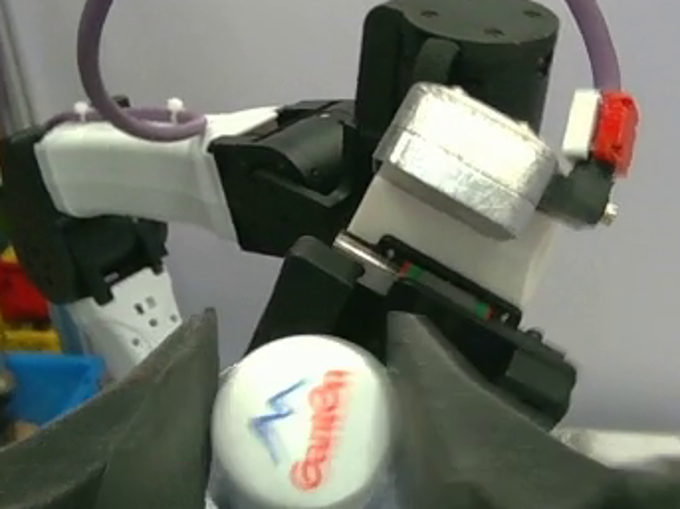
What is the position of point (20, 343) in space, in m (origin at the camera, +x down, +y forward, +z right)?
(0.238, 2.077, -0.854)

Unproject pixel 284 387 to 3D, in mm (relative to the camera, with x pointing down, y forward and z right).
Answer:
(21, 127, -9)

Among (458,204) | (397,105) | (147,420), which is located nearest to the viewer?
(147,420)

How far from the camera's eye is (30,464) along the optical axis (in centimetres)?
8.0

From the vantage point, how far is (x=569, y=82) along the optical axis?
68.6cm

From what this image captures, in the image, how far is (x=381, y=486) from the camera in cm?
12.6

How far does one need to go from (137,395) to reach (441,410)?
39mm

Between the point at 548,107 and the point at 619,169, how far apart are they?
527mm

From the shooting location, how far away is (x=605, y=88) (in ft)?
0.673

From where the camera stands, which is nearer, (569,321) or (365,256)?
(365,256)

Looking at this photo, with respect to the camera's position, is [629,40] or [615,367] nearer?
[629,40]

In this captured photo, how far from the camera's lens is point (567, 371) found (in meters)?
0.227

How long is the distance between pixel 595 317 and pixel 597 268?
2.41 inches

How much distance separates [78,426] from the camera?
0.305 feet

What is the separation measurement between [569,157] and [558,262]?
60.4 centimetres

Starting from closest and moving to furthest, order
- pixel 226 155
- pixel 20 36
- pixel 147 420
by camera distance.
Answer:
pixel 147 420
pixel 226 155
pixel 20 36

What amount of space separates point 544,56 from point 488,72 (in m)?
0.023

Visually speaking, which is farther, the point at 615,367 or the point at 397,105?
the point at 615,367

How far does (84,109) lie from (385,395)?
15.83 inches

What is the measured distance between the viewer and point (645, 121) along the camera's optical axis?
0.696 metres

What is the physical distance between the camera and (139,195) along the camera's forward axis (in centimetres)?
44.6

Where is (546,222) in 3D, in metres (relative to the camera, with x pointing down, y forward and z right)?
(-0.009, 0.218, 0.058)

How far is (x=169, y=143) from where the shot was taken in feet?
1.325
